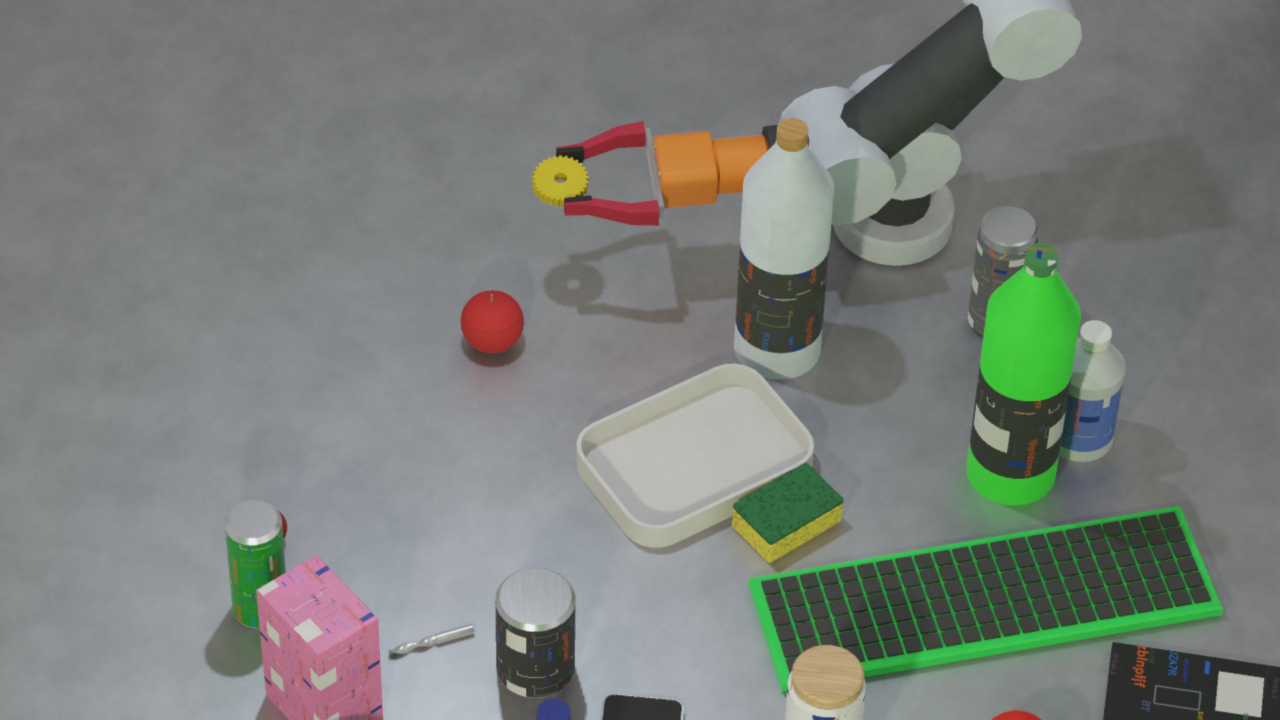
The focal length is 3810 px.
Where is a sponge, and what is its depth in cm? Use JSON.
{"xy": [787, 512], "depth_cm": 367.5}
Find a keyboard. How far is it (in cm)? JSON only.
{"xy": [990, 594], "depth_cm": 363.4}
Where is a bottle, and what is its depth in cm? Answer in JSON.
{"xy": [1023, 382], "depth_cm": 359.6}
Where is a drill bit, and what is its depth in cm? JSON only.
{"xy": [435, 639], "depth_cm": 359.8}
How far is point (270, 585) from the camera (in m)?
3.443
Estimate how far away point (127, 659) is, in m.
3.583
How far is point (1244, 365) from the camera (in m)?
3.858
